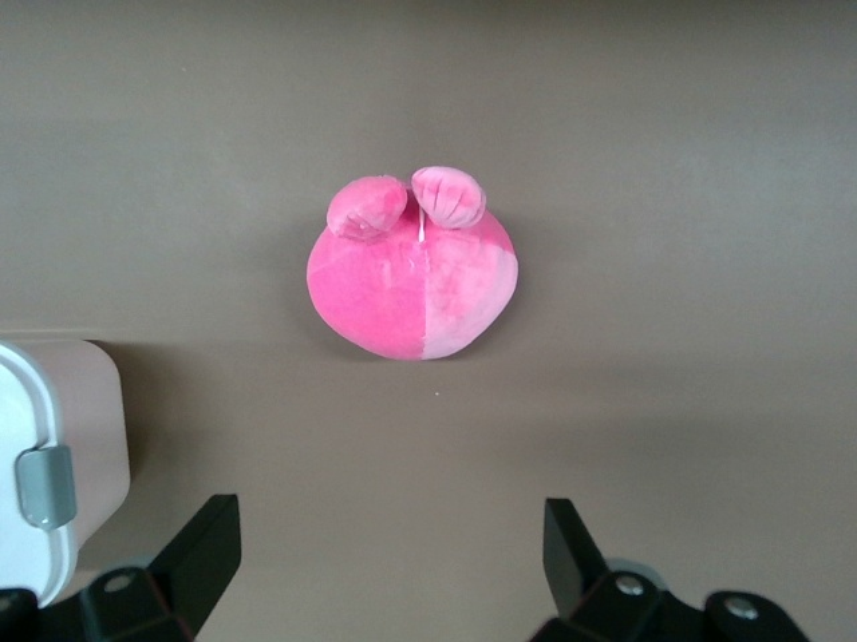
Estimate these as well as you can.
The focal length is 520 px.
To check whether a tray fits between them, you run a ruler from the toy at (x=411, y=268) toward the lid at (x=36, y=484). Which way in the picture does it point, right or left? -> left
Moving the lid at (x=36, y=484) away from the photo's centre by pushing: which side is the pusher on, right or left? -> right
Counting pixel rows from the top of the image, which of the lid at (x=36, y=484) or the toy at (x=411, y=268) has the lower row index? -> the toy
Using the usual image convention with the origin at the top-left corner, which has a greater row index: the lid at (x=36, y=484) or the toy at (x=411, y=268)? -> the lid
